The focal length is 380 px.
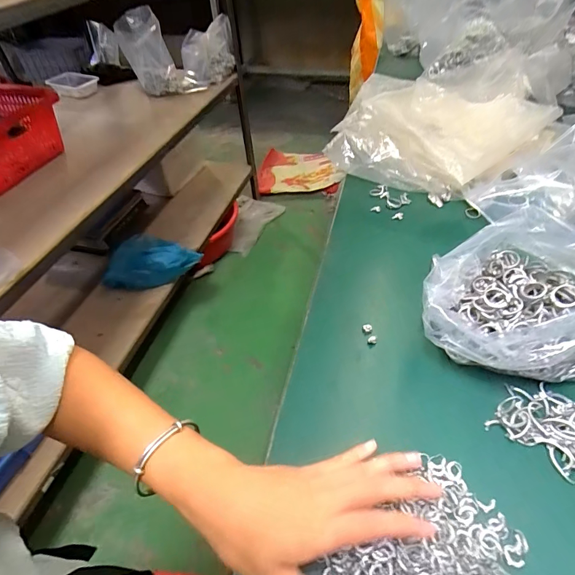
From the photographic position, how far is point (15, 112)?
3.382 ft

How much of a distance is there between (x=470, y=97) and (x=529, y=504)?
2.336ft

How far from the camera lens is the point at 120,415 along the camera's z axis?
305mm

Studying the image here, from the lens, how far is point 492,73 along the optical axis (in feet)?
2.440

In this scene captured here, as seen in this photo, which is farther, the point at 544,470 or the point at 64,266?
the point at 64,266

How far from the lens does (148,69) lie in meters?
1.317

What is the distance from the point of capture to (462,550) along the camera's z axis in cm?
26.2

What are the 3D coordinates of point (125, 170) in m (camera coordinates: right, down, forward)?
(-0.386, -0.279, 0.909)

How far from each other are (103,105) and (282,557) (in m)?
1.380

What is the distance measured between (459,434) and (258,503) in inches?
7.50

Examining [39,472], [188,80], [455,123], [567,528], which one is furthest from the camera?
[188,80]

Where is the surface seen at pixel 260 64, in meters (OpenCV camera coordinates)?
(-0.159, -1.321, 2.261)

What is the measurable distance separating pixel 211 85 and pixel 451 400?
3.850 feet

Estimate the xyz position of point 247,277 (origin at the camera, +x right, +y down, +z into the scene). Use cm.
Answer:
(-15.5, -3.9, 147.2)

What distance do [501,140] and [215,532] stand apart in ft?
2.121

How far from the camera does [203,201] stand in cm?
153.1

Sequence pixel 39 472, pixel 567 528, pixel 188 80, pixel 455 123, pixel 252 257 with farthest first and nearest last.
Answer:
pixel 252 257
pixel 188 80
pixel 39 472
pixel 455 123
pixel 567 528

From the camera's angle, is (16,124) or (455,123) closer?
(455,123)

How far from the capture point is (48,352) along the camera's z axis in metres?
0.313

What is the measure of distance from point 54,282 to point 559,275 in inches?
51.20

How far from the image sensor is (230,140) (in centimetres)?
218.6

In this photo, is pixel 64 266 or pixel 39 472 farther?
pixel 64 266

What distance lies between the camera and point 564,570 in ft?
0.864
